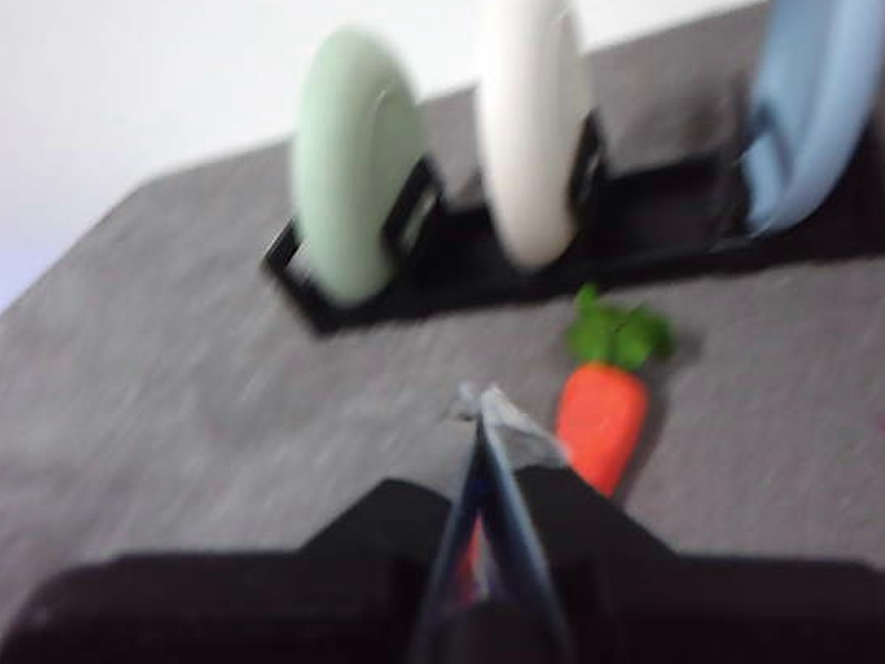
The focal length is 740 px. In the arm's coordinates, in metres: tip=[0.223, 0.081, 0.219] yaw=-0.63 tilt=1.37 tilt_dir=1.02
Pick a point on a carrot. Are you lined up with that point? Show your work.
Carrot: pixel (602, 412)
Going straight down, the gripper lands: below the picture
Gap right in the picture ≈ 0.000 m
Gap up in the picture ≈ 0.165 m
Picture right, in the arm's axes = (cos(yaw), sin(yaw)) = (cos(-0.63), sin(-0.63)) = (0.808, -0.589)
Picture up, in the arm's axes = (-sin(yaw), cos(yaw)) = (0.589, 0.808)
Move = gap right × picture right + gap up × picture up = 0.000 × (0.808, -0.589) + 0.165 × (0.589, 0.808) = (0.097, 0.133) m
Target = tip + move = (0.223, 0.081) + (0.097, 0.133) = (0.320, 0.214) m
Distance to move = √(0.097² + 0.133²) = 0.165 m
Lined up (within 0.02 m)? 0.165 ≥ 0.02, so no
